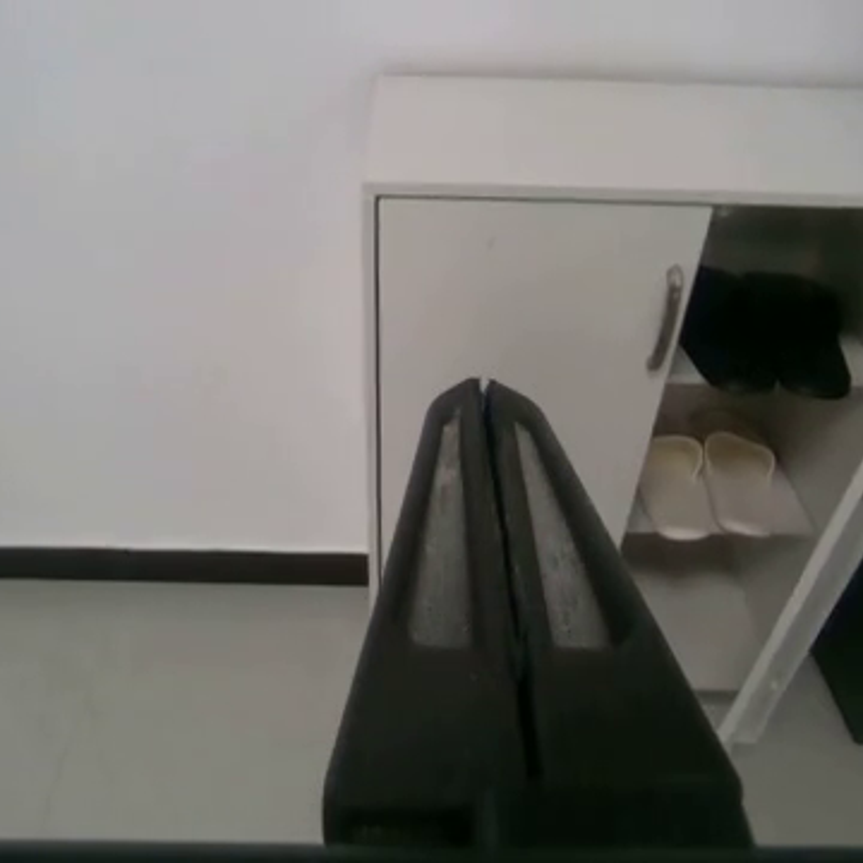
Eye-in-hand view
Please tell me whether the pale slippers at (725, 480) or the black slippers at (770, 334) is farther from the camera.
The pale slippers.

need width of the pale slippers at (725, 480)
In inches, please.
Approx. 3.3 in.

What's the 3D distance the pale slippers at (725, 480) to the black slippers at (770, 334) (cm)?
Approx. 22.2 cm.

